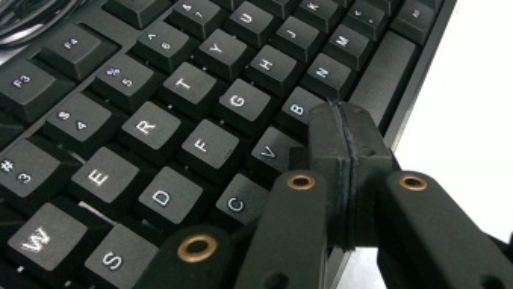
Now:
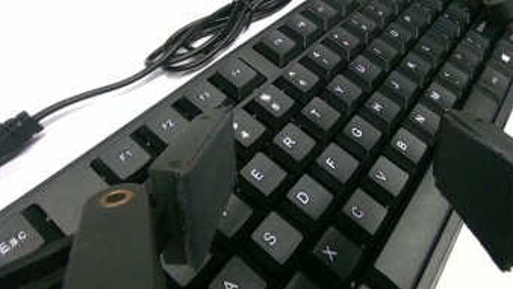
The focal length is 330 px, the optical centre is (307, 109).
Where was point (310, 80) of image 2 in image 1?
[178, 42]
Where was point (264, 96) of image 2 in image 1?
[110, 70]
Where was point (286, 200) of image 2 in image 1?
[140, 204]
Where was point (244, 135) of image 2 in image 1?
[81, 126]
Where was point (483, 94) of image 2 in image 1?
[399, 35]
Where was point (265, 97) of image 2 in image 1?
[112, 72]
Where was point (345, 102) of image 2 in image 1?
[224, 63]
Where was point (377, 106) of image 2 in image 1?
[266, 63]
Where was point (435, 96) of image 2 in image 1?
[341, 41]
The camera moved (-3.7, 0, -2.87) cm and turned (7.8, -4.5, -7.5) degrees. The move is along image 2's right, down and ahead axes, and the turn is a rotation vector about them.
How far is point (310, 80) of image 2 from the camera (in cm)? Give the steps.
In image 1: (178, 42)
Lens distortion: small
With the camera's turn undone = (178, 42) rotated by (-7.8, 4.5, 7.5) degrees = (216, 75)
Shift in x = 216 - 310 = -94 px
Pixels from centre = 216 - 307 = -91 px
Depth = (focal length × move right - pixels from centre × move ahead) / shift = (330 × (-3.7) - (-91) × (-2.87)) / (-94) = (-1221 - 261.17) / (-94) = -1482.17 / (-94) = 15.8 cm
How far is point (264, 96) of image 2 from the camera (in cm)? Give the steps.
In image 1: (110, 70)
Lens distortion: small
With the camera's turn undone = (110, 70) rotated by (-7.8, 4.5, 7.5) degrees = (149, 93)
Shift in x = 149 - 264 = -115 px
Pixels from centre = 149 - 307 = -158 px
Depth = (focal length × move right - pixels from centre × move ahead) / shift = (330 × (-3.7) - (-158) × (-2.87)) / (-115) = (-1221 - 453.46) / (-115) = -1674.46 / (-115) = 14.6 cm
